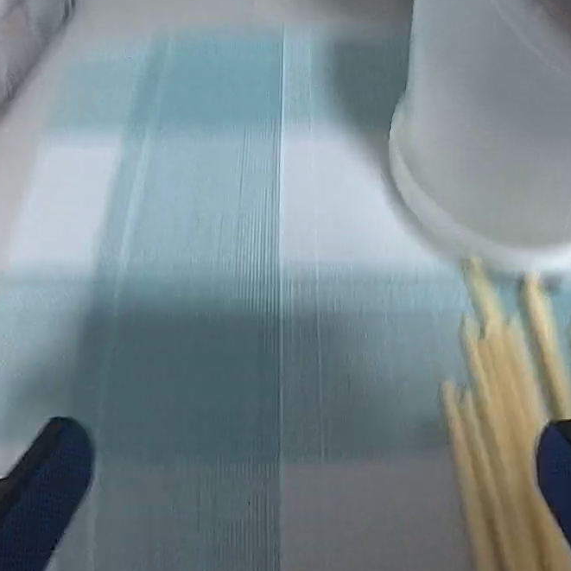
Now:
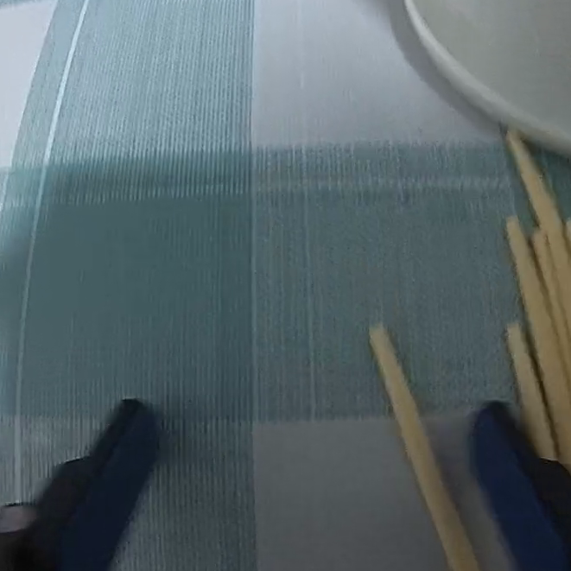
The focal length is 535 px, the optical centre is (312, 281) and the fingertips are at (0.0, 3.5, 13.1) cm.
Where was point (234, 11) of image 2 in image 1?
[265, 156]
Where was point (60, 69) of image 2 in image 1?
[128, 193]
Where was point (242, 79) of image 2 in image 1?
[272, 210]
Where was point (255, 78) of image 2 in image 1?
[281, 210]
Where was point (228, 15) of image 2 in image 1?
[260, 158]
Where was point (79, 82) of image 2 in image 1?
[145, 205]
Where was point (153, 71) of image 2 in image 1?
[204, 200]
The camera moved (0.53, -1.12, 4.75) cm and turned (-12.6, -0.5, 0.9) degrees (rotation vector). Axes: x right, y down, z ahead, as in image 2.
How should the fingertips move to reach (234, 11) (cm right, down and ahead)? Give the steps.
Match in image 1: (265, 156)
Lens distortion: too large to triangulate
Depth ≈ 14.3 cm
Right of the camera ≈ -2.3 cm
Down from the camera ≈ -8.0 cm
From the fingertips = (right, down, depth) − fingertips = (-2.3, -8.0, 14.3) − (0.0, 3.5, 13.1) = (-2.3, -11.5, 1.2) cm
Between the fingers? no
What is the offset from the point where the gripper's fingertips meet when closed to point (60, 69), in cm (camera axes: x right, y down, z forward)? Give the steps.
Match in image 1: (128, 193)
Lens distortion: too large to triangulate
Depth ≈ 13.8 cm
Right of the camera ≈ -7.5 cm
Down from the camera ≈ -6.3 cm
From the fingertips = (right, down, depth) − fingertips = (-7.5, -6.3, 13.8) − (0.0, 3.5, 13.1) = (-7.5, -9.8, 0.7) cm
Between the fingers? no
